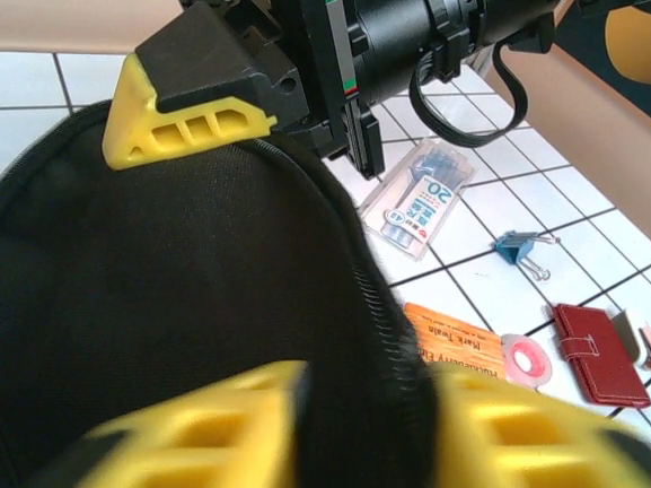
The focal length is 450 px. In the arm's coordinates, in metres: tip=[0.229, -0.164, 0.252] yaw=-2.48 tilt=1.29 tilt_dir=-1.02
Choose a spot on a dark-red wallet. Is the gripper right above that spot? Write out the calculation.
Dark-red wallet: at (598, 354)
Where the gripper would land: below the image
Offset right in the image ≈ 0.331 m
Offset up in the image ≈ 0.184 m
Image right, in the arm's axes = (cos(yaw), sin(yaw)) = (cos(-2.48), sin(-2.48)) = (-0.789, -0.614)
Image up, in the arm's axes = (-sin(yaw), cos(yaw)) = (0.614, -0.789)
Move = offset right × image right + offset up × image up = 0.331 × (-0.789, -0.614) + 0.184 × (0.614, -0.789) = (-0.148, -0.348) m
Target = tip + move = (0.229, -0.164) + (-0.148, -0.348) = (0.081, -0.512) m
Length of the move = √((-0.148)² + (-0.348)²) = 0.378 m
Lined up (within 0.02 m)? 0.378 ≥ 0.02, so no
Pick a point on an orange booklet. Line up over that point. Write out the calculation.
Orange booklet: at (451, 341)
Where the gripper would land: below the image
Offset right in the image ≈ 0.161 m
Offset up in the image ≈ 0.164 m
Image right, in the arm's axes = (cos(yaw), sin(yaw)) = (cos(-2.48), sin(-2.48)) = (-0.789, -0.614)
Image up, in the arm's axes = (-sin(yaw), cos(yaw)) = (0.614, -0.789)
Move = offset right × image right + offset up × image up = 0.161 × (-0.789, -0.614) + 0.164 × (0.614, -0.789) = (-0.026, -0.228) m
Target = tip + move = (0.229, -0.164) + (-0.026, -0.228) = (0.203, -0.392) m
Length of the move = √((-0.026)² + (-0.228)²) = 0.229 m
Lined up before moving (within 0.02 m)? 0.229 ≥ 0.02, so no
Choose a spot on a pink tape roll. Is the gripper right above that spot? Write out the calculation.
Pink tape roll: at (527, 360)
Where the gripper would land: below the image
Offset right in the image ≈ 0.254 m
Offset up in the image ≈ 0.171 m
Image right, in the arm's axes = (cos(yaw), sin(yaw)) = (cos(-2.48), sin(-2.48)) = (-0.789, -0.614)
Image up, in the arm's axes = (-sin(yaw), cos(yaw)) = (0.614, -0.789)
Move = offset right × image right + offset up × image up = 0.254 × (-0.789, -0.614) + 0.171 × (0.614, -0.789) = (-0.095, -0.291) m
Target = tip + move = (0.229, -0.164) + (-0.095, -0.291) = (0.134, -0.455) m
Length of the move = √((-0.095)² + (-0.291)²) = 0.306 m
Lined up (within 0.02 m)? 0.306 ≥ 0.02, so no
